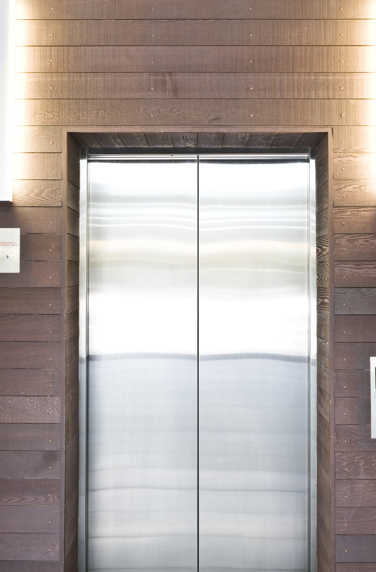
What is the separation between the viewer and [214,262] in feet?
10.1

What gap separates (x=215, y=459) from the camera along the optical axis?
3.02 meters

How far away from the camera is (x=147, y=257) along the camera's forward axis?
3.08m

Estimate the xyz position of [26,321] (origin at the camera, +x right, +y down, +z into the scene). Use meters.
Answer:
(-0.69, 0.15, 2.69)

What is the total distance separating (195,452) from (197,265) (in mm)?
914

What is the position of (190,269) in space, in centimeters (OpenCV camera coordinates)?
(1, -8, 308)

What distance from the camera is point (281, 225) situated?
121 inches

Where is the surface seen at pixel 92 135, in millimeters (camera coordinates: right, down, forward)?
(-412, -653, 2771)

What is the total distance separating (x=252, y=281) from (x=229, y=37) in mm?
1096

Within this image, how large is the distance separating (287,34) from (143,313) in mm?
1405

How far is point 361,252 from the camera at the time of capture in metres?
2.67

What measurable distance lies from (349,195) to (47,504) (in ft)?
6.04

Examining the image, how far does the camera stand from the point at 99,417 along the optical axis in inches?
120

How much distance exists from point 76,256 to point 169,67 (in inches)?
36.7

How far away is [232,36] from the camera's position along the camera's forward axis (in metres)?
2.74

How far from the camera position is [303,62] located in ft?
8.95

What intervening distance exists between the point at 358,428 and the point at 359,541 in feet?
1.54

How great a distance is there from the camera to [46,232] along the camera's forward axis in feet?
8.87
